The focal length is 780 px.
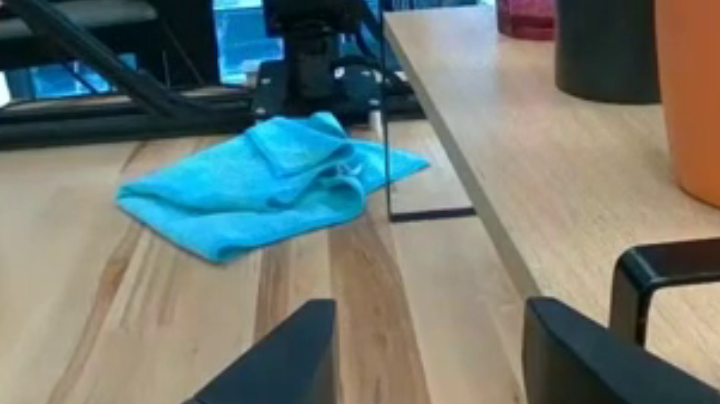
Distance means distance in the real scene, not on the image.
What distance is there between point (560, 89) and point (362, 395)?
0.18 m

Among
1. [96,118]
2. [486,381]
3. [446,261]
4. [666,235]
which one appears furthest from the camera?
[96,118]

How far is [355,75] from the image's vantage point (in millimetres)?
763

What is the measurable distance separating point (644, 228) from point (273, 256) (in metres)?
0.34

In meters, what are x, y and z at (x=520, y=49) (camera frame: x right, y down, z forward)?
(0.081, -0.077, 0.391)

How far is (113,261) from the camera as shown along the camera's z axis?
20.75 inches

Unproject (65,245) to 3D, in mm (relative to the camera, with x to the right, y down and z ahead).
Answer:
(-210, 31, 555)

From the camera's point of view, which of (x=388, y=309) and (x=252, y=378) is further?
(x=388, y=309)

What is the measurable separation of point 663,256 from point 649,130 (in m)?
0.17

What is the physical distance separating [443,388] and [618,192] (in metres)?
0.19

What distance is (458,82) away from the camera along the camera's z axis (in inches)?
13.48

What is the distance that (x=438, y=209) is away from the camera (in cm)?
56.7

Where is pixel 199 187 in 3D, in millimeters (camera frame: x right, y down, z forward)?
(-122, -11, 595)

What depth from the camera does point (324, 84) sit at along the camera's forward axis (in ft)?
2.44

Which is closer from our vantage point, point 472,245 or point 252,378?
point 252,378

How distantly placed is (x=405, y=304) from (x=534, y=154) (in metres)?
0.22

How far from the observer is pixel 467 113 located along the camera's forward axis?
0.992 ft

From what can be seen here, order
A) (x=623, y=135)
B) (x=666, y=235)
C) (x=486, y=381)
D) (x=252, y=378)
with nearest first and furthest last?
(x=252, y=378), (x=666, y=235), (x=623, y=135), (x=486, y=381)

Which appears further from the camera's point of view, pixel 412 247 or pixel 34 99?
pixel 34 99

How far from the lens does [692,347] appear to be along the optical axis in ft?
0.50

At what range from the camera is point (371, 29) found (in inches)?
29.58

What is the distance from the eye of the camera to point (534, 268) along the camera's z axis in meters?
0.19

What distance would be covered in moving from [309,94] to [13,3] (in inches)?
11.51
